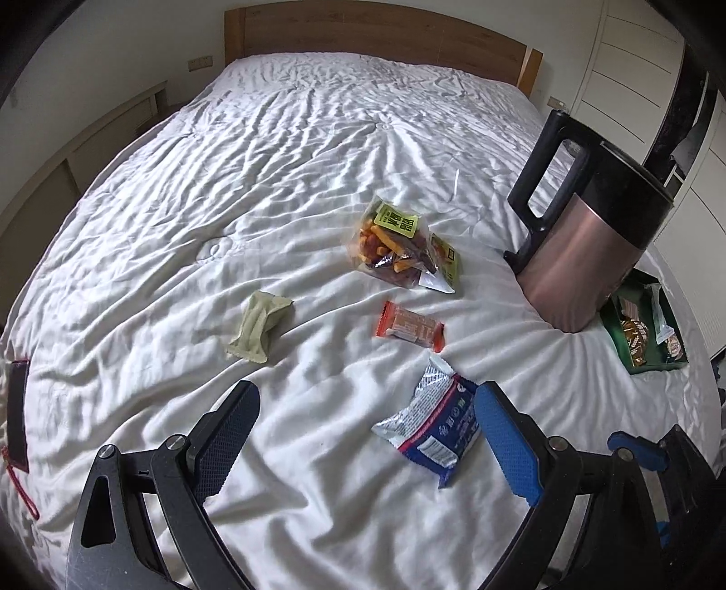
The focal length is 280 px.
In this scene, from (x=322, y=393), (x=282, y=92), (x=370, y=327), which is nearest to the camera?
(x=322, y=393)

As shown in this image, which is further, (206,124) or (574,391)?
(206,124)

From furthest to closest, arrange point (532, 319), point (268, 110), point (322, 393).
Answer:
point (268, 110), point (532, 319), point (322, 393)

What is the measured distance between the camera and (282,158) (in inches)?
16.91

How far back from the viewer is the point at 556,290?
28.9 centimetres

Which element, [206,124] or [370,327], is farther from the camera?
[206,124]

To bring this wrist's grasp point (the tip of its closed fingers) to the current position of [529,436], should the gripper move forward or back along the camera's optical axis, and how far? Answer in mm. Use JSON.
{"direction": "back", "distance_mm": 61}

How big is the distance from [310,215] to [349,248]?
0.081 metres

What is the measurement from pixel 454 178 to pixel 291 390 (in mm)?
422

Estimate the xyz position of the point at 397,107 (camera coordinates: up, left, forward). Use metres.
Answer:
(0.593, -0.099, 0.673)

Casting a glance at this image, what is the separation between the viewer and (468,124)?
2.267 ft

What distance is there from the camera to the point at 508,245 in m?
0.366

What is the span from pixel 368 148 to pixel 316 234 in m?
0.294

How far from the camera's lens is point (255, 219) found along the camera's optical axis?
1.034ft

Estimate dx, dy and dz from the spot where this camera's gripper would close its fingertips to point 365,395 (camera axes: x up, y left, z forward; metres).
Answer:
(-0.038, -0.001, 0.087)

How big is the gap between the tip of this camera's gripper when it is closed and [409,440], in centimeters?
10.0

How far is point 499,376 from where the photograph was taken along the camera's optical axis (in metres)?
0.238

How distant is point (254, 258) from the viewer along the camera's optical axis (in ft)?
0.897

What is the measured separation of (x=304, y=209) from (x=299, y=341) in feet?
0.620

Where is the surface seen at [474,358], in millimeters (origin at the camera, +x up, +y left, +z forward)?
(-49, -105, 247)

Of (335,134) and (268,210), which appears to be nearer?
(268,210)

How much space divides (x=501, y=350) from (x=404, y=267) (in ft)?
0.427

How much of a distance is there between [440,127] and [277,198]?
522mm

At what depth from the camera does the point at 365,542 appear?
152 millimetres

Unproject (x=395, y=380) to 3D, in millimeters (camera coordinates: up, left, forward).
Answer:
(-62, -26, 228)

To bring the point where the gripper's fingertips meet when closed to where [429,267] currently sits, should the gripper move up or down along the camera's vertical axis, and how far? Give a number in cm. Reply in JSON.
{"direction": "up", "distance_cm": 7.2}

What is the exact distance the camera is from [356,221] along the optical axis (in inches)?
12.81
